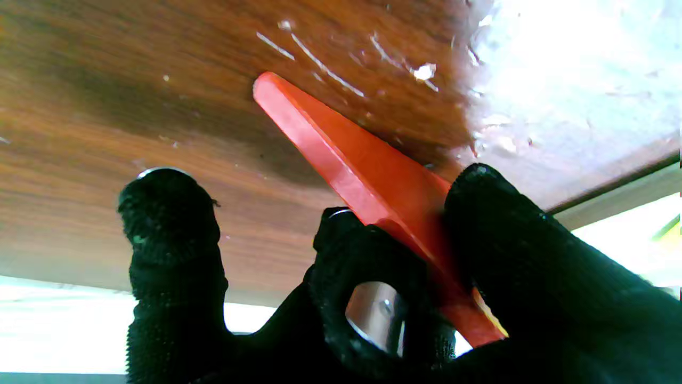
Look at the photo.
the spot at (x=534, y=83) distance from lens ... 3.2 in.
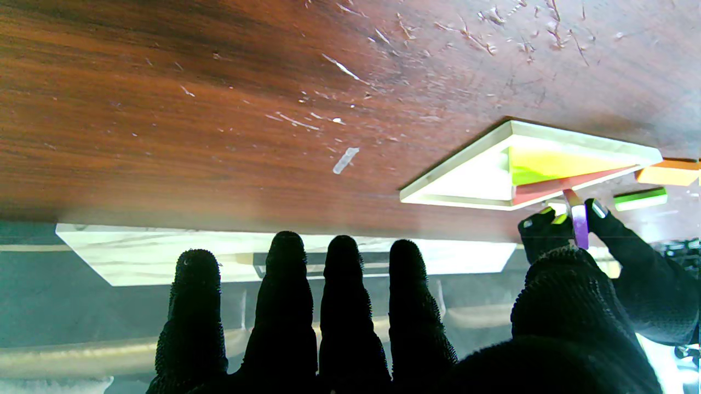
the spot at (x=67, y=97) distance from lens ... 6.7 in.
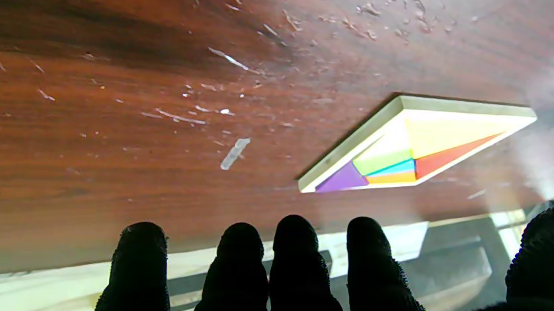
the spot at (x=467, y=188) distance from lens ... 22.6 in.
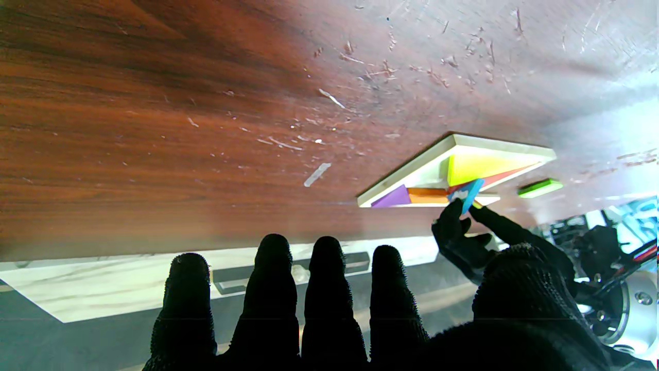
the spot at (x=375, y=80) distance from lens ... 6.4 in.
